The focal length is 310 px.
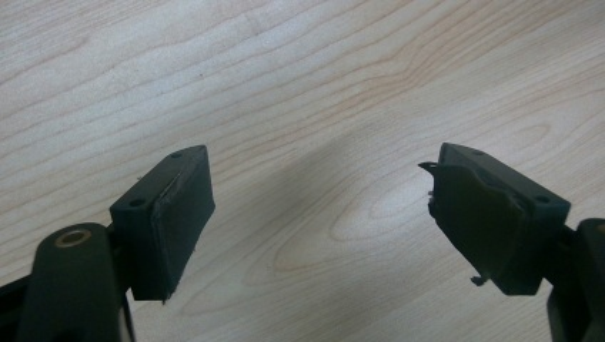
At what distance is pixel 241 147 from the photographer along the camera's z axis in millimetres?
145

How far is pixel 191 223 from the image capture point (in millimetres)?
90

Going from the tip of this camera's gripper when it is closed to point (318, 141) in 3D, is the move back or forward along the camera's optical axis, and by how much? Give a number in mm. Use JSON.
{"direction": "forward", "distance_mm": 41}

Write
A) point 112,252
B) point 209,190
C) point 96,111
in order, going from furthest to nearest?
point 96,111, point 209,190, point 112,252

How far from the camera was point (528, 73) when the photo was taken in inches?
6.24

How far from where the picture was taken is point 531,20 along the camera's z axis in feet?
0.52

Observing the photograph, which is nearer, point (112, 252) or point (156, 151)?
point (112, 252)

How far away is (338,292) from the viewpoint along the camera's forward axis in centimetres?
14.9

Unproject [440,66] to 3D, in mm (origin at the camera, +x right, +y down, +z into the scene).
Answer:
(69, -53, 154)

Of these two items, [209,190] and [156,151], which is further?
[156,151]

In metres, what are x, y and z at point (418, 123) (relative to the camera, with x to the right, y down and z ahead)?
(0.057, -0.024, 0.153)

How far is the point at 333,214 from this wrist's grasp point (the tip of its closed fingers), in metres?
0.05

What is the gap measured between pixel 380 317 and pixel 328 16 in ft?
0.49

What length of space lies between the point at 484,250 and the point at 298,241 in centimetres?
8.3

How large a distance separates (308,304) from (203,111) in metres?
0.10

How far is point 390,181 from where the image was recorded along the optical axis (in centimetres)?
15.1

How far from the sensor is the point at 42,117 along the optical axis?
0.14 m

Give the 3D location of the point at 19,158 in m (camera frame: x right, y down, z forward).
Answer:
(-0.126, -0.006, 0.136)

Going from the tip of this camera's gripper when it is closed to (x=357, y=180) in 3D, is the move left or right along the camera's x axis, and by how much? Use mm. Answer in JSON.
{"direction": "right", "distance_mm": 22}

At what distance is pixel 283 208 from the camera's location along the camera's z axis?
14.7 centimetres

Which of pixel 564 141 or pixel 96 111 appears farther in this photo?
pixel 564 141

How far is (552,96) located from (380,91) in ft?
0.30

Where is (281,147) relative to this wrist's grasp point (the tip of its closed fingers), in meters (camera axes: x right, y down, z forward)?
(-0.015, -0.007, 0.039)

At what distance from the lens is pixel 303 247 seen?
14.8 centimetres

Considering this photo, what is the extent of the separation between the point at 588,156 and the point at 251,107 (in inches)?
6.93

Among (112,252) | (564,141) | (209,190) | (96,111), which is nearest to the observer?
(112,252)

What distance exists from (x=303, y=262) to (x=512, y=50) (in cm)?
15.1
